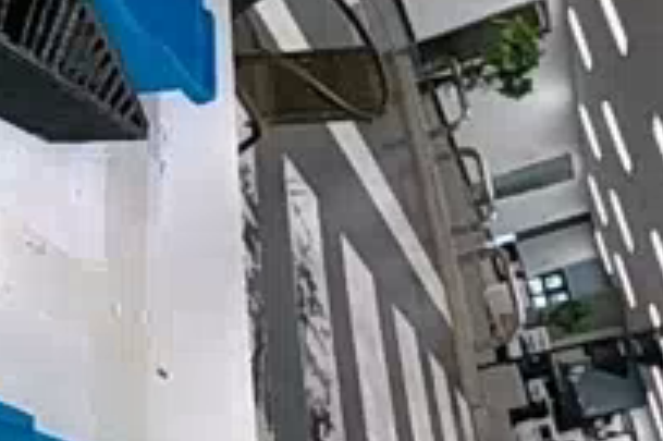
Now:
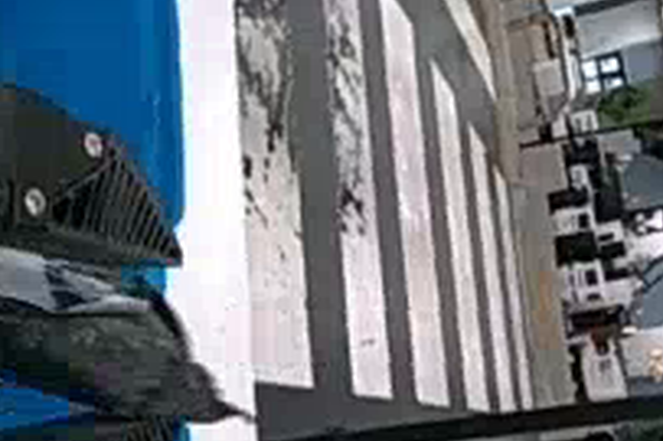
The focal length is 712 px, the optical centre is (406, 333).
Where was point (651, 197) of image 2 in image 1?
[607, 403]
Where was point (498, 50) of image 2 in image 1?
[451, 282]
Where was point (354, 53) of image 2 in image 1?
[322, 310]
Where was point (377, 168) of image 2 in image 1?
[346, 411]
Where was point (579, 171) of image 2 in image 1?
[536, 385]
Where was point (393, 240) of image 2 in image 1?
out of view
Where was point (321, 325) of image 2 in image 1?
out of view
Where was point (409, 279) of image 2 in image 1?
out of view
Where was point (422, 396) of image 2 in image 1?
out of view
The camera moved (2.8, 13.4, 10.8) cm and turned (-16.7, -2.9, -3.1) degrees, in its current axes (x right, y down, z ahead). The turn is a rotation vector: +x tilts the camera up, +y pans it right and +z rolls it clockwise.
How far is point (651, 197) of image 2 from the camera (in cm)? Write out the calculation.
Same point in image 1: (607, 403)
Lens distortion: small
Corrected for the turn = (607, 403) rotated by (16.7, 2.9, 3.1) degrees = (651, 205)
Disparity in y = 205 - 197 = 8 px, too small to triangulate
Depth ≈ 964.6 cm
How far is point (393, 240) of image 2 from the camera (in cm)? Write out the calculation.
Same point in image 1: out of view, so can't triangulate
Depth ≈ 312.9 cm
